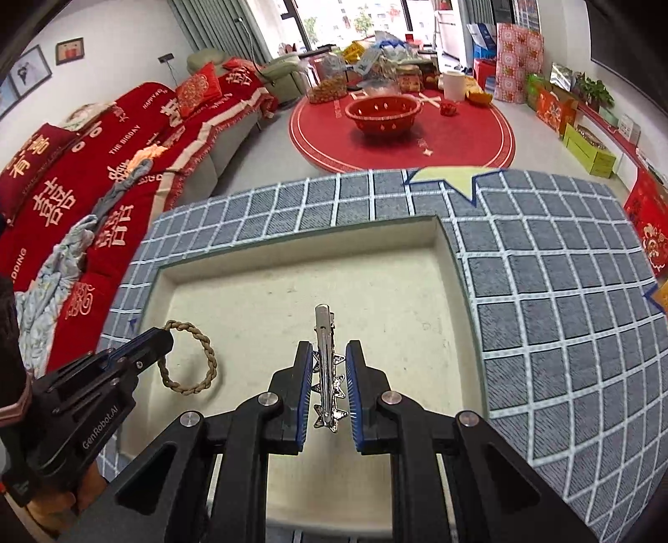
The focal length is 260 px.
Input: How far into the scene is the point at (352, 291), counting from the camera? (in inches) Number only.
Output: 8.1
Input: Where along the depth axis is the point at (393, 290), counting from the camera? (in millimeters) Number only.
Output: 196
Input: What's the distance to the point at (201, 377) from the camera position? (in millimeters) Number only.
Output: 198
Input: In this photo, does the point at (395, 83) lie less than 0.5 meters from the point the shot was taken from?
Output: nope
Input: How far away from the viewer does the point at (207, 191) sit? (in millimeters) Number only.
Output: 1170
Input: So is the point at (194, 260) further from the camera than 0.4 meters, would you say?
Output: nope
